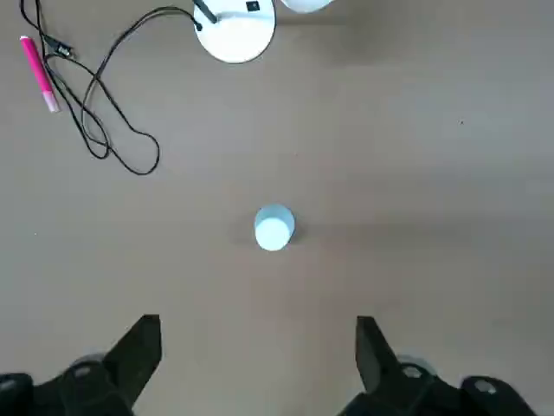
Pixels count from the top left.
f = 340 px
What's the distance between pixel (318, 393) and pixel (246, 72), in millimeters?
654 millimeters

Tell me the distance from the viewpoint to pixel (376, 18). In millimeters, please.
568 millimeters

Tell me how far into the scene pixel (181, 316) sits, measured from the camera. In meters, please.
0.680 meters

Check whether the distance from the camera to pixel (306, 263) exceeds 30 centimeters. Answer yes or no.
yes

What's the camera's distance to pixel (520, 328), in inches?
26.1 inches

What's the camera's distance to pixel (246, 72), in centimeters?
59.1 centimeters

